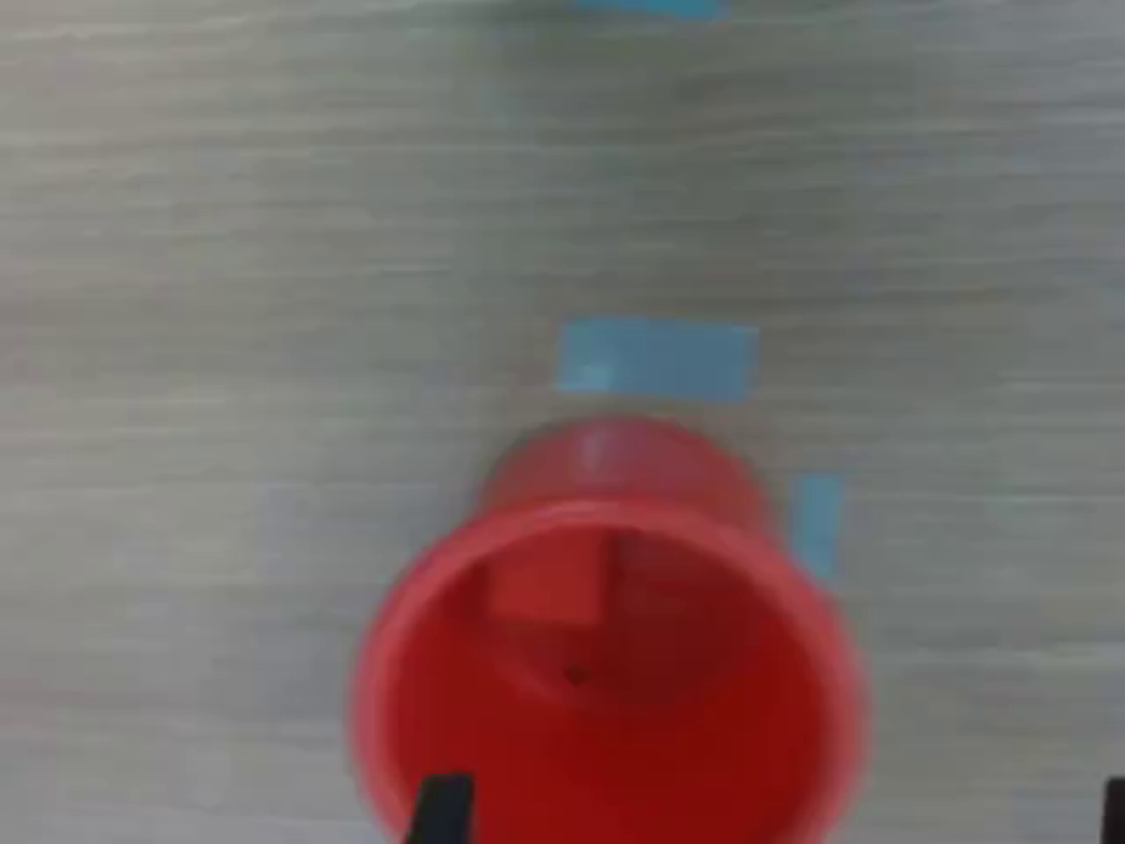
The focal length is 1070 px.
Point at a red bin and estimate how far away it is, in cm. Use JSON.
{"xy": [610, 649], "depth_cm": 26.7}
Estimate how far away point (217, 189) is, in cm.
24.6
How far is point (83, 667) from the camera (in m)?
0.291
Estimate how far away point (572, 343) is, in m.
0.251
